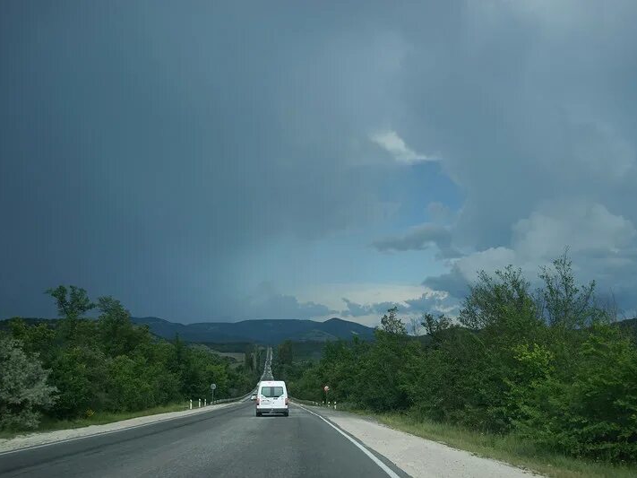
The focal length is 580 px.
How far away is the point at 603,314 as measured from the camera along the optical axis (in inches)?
1099

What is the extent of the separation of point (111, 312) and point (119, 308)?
1.11 m

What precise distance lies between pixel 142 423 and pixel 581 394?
24714mm

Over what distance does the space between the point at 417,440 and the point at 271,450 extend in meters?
7.86

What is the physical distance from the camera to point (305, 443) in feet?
63.8

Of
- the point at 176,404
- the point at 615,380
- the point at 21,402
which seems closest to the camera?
the point at 615,380

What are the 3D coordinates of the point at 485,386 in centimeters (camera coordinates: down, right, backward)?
(721, 812, -2830)

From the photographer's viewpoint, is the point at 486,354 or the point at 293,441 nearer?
the point at 293,441

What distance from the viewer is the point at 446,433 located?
2779cm

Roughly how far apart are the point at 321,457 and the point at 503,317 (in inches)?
701

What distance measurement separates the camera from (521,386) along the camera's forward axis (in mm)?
24766

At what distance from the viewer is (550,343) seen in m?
27.0

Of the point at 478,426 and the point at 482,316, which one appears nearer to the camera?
the point at 478,426

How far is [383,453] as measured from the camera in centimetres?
1712

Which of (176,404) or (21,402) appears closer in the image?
(21,402)

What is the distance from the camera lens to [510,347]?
26927mm

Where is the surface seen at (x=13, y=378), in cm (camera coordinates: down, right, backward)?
(597, -1308, -2451)

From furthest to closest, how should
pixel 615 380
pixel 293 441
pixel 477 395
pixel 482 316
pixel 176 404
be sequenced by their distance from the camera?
1. pixel 176 404
2. pixel 482 316
3. pixel 477 395
4. pixel 293 441
5. pixel 615 380

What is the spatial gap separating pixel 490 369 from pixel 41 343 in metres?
23.8

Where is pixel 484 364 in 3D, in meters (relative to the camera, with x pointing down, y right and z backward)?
(6.35, 8.39, -29.40)

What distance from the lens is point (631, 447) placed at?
1556 cm

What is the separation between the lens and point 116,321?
71.3m

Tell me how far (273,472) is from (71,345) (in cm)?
3516
